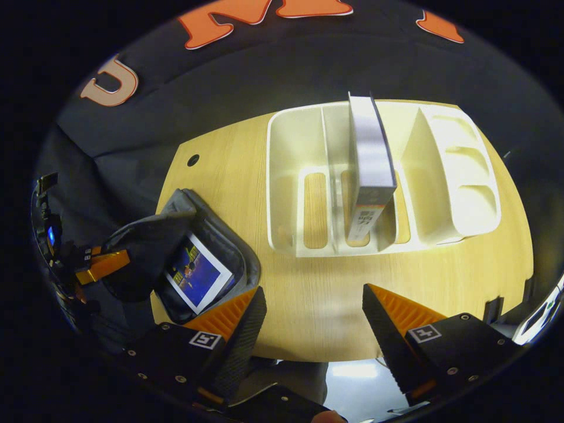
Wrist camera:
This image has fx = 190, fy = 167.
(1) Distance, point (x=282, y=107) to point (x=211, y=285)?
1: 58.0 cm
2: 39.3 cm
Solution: 1
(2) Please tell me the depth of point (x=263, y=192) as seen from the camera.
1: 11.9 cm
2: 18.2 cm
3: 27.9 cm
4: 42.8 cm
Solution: 4
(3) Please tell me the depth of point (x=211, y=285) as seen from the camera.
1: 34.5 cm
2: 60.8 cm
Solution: 1
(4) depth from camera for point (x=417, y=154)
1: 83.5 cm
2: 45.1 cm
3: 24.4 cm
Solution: 3
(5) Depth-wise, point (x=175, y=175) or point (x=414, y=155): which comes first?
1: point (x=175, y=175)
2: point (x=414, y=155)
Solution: 2
